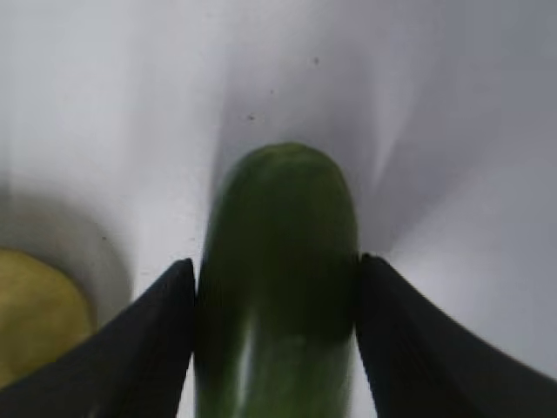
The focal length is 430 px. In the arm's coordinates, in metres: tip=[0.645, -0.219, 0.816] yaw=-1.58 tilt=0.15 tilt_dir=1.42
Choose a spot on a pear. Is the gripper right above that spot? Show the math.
Pear: pixel (35, 314)
Spot straight below the gripper: (276, 282)
Offset right in the image ~ -0.065 m
Offset up in the image ~ -0.006 m
Image right, in the arm's axes = (cos(yaw), sin(yaw)) = (cos(-1.58), sin(-1.58)) = (-0.009, -1.000)
Image up, in the arm's axes = (-sin(yaw), cos(yaw)) = (1.000, -0.009)
Move = offset right * image right + offset up * image up = -0.065 * (-0.009, -1.000) + (-0.006) * (1.000, -0.009) = (-0.005, 0.065) m
New position = tip + move = (0.645, -0.219) + (-0.005, 0.065) = (0.640, -0.154) m
Distance to move = sqrt((-0.005)**2 + 0.065**2) = 0.065 m
Lined up (within 0.02 m)? 0.065 >= 0.02, so no
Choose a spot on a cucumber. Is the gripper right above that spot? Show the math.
Cucumber: pixel (278, 192)
Spot straight below the gripper: (276, 282)
Offset right in the image ~ 0.001 m
Offset up in the image ~ 0.029 m
Image right, in the arm's axes = (cos(yaw), sin(yaw)) = (cos(-1.58), sin(-1.58)) = (-0.009, -1.000)
Image up, in the arm's axes = (-sin(yaw), cos(yaw)) = (1.000, -0.009)
Move = offset right * image right + offset up * image up = 0.001 * (-0.009, -1.000) + 0.029 * (1.000, -0.009) = (0.029, -0.001) m
New position = tip + move = (0.645, -0.219) + (0.029, -0.001) = (0.674, -0.220) m
Distance to move = sqrt(0.029**2 + (-0.001)**2) = 0.029 m
Lined up (within 0.02 m)? 0.029 >= 0.02, so no
